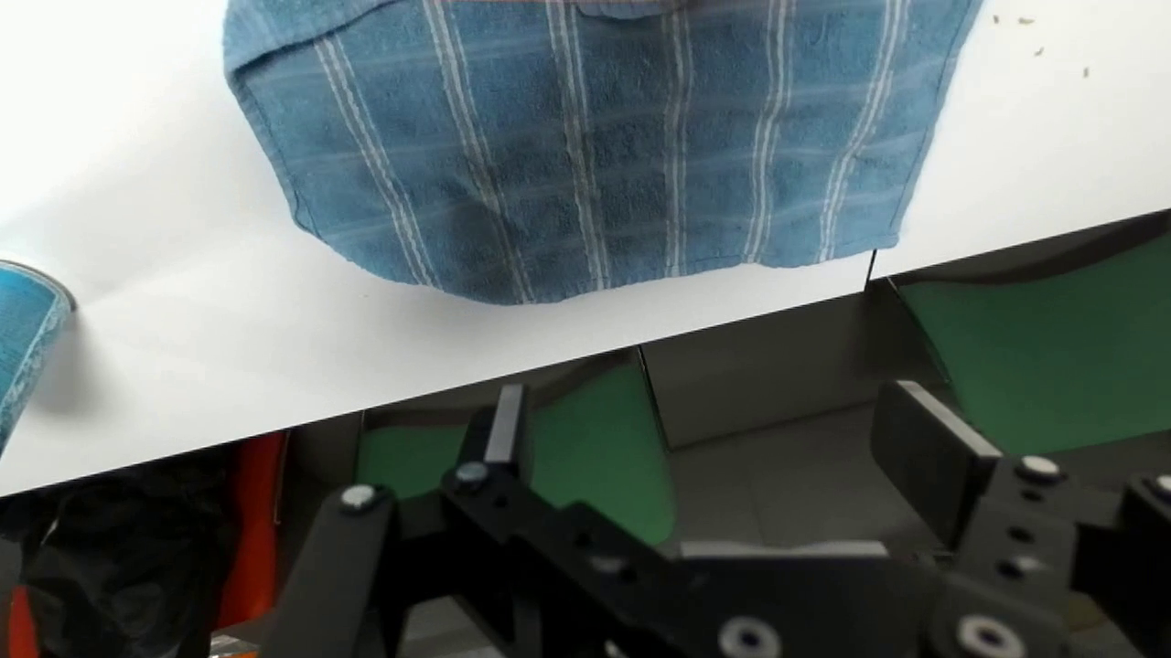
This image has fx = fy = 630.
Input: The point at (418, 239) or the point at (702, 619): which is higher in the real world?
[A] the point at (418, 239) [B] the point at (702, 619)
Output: B
